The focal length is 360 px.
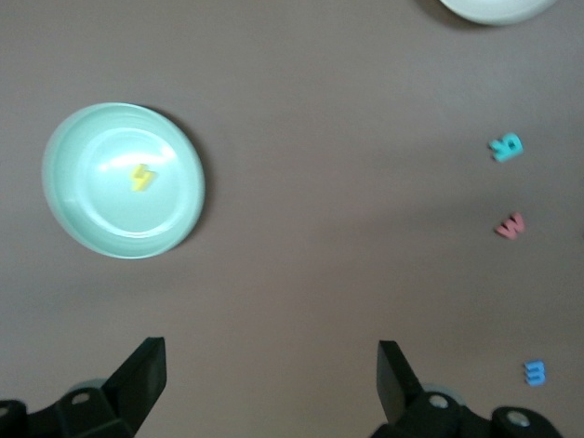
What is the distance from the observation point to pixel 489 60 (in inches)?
17.76

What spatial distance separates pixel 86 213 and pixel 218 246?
0.18 meters

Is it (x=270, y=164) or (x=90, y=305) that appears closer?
(x=270, y=164)

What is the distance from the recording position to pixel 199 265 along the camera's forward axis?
50.7 cm

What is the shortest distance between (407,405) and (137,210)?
451 millimetres

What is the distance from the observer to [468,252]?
503 mm

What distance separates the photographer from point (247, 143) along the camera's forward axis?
0.47 m

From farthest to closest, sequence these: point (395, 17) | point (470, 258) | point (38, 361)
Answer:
point (38, 361) → point (470, 258) → point (395, 17)

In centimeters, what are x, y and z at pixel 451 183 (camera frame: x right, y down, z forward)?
(21.5, -4.8, 48.3)

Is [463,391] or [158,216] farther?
[463,391]

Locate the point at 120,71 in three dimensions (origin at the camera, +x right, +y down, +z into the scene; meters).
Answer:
(-0.217, -0.187, 0.455)

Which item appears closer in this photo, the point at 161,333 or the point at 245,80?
the point at 245,80

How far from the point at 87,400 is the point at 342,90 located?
43.4cm

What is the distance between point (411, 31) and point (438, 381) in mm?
498

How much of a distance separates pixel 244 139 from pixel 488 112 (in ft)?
1.05

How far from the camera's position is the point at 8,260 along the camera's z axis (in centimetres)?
50.7

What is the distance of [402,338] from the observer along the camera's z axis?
20.86 inches

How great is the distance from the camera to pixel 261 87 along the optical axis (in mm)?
459

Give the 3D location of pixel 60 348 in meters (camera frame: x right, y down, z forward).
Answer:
(-0.345, 0.193, 0.535)

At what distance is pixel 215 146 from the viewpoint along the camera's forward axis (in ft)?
1.55

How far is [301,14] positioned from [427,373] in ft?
1.75

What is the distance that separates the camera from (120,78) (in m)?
0.46

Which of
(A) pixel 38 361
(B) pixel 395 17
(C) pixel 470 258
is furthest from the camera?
(A) pixel 38 361
